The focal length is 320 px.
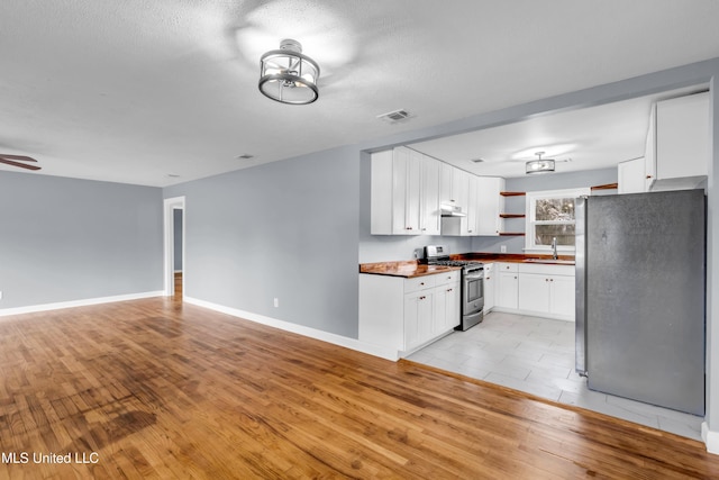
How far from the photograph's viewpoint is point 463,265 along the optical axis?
190 inches

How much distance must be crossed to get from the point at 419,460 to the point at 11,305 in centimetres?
743

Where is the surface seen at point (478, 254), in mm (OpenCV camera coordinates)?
(2450, 302, 6676)

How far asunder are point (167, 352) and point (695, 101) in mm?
5498

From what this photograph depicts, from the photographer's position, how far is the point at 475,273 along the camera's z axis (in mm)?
4977

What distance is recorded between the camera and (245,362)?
11.6ft

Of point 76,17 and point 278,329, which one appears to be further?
point 278,329

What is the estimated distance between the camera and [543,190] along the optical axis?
600 centimetres

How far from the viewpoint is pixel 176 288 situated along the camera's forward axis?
27.8 ft

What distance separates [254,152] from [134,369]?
9.60 ft

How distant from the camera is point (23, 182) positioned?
226 inches

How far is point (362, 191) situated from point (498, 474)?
9.75 feet

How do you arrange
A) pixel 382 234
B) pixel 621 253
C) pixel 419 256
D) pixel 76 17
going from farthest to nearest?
pixel 419 256 > pixel 382 234 > pixel 621 253 > pixel 76 17

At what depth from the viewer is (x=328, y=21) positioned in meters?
1.75

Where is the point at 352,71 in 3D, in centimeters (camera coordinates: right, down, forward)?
(-5, -119, 228)

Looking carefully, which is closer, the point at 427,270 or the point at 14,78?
the point at 14,78

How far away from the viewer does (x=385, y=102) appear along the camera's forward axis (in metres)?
2.82

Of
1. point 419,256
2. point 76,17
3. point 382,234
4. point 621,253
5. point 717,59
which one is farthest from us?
point 419,256

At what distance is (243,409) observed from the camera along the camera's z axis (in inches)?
101

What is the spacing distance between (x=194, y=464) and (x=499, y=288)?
206 inches

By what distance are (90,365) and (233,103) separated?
10.3 ft

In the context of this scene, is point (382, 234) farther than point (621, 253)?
Yes

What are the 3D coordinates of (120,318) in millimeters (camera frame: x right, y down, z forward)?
(-3998, 1317, 5410)
